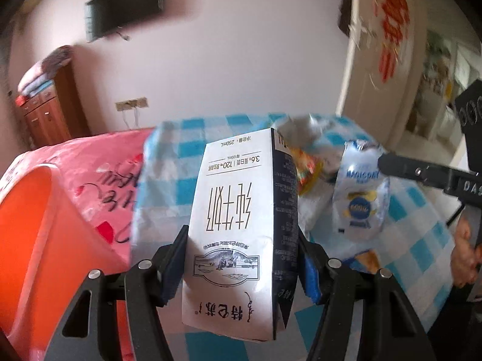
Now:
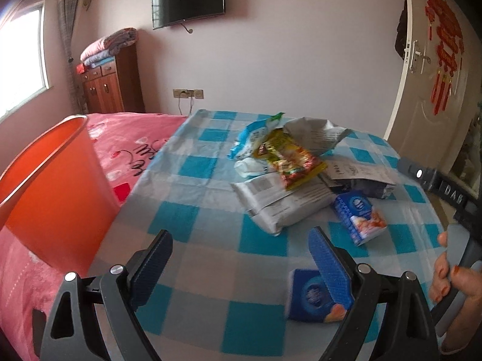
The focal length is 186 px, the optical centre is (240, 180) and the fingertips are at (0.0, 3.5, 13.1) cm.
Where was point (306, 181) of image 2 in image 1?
[312, 182]
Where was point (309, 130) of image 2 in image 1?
[295, 128]
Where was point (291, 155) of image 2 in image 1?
[293, 159]
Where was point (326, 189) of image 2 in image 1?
[326, 184]
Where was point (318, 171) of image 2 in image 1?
[319, 169]
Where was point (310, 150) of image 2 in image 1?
[302, 149]
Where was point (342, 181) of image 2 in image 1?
[334, 172]
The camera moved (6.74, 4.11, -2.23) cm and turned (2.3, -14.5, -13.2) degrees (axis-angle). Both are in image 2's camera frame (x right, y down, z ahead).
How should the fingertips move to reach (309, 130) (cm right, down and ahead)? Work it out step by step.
Same point in image 1: (295, 128)
Lens distortion: small
Corrected for the turn = (295, 128) rotated by (-2.3, 14.5, 13.2) degrees = (362, 151)
Shift in x = 362 − 309 = 53 px
Pixels from centre = 362 − 240 = 122 px
Depth = (focal length × move right − pixels from centre × move ahead) ÷ shift = (186 × 6.74 − 122 × (-2.23)) ÷ 53 = (1253.64 − (-272.06)) ÷ 53 = 1525.7 ÷ 53 = 28.8 cm
Right of the camera ≈ 11.5 cm
Down from the camera ≈ -8.3 cm
From the fingertips = (right, down, depth) − fingertips = (11.5, -8.3, 28.8) − (0.0, 3.5, 13.1) = (11.5, -11.8, 15.7) cm
Would closing now pinch that exact spot? no
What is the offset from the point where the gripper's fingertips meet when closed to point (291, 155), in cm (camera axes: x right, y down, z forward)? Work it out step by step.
Same point in image 1: (293, 159)
Lens distortion: small
Corrected for the turn = (293, 159) rotated by (-2.3, 14.5, 13.2) degrees = (352, 184)
Shift in x = 352 − 291 = 61 px
Pixels from centre = 352 − 240 = 112 px
Depth = (focal length × move right − pixels from centre × move ahead) ÷ shift = (186 × 6.74 − 112 × (-2.23)) ÷ 61 = (1253.64 − (-249.76)) ÷ 61 = 1503.4 ÷ 61 = 24.6 cm
Right of the camera ≈ 7.1 cm
Down from the camera ≈ -3.4 cm
From the fingertips = (right, down, depth) − fingertips = (7.1, -3.4, 24.6) − (0.0, 3.5, 13.1) = (7.1, -6.9, 11.5) cm
Would closing now pinch that exact spot? no
